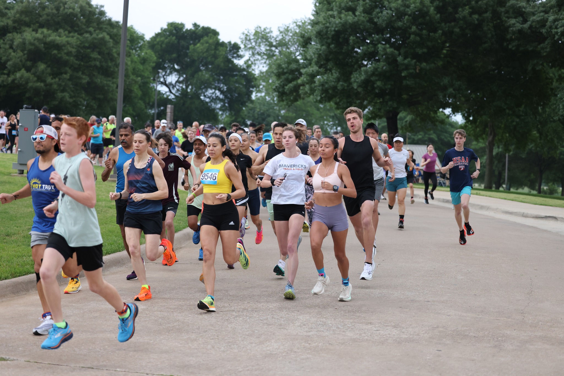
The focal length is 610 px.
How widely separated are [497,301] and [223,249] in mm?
3207

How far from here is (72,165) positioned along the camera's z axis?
491 centimetres

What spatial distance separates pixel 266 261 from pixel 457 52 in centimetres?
2776

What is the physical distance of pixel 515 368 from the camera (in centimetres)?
467

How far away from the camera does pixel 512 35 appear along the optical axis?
31.7m

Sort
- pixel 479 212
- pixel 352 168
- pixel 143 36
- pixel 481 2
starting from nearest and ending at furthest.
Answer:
pixel 352 168 < pixel 479 212 < pixel 481 2 < pixel 143 36

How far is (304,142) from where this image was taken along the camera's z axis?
11062 mm

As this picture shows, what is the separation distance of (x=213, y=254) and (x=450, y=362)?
2853 millimetres

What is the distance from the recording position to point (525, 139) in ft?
136

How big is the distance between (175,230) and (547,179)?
234 ft

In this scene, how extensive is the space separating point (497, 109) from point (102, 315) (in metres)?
31.7

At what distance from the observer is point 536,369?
4648mm

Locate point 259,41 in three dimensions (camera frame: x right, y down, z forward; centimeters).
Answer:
(-275, -1823, 7588)

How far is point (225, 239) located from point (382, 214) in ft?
36.7

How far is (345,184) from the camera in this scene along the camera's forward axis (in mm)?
7266

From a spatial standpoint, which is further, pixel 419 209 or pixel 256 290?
pixel 419 209

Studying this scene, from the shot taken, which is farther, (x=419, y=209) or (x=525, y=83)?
(x=525, y=83)

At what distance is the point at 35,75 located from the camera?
49.3 metres

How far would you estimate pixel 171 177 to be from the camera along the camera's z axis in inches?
362

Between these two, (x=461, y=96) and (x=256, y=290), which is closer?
(x=256, y=290)

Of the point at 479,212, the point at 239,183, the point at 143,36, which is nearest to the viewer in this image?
the point at 239,183

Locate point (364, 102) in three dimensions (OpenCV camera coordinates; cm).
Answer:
(482, -499, 3584)

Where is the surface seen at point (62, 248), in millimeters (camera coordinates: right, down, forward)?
(-1724, 473, 4812)
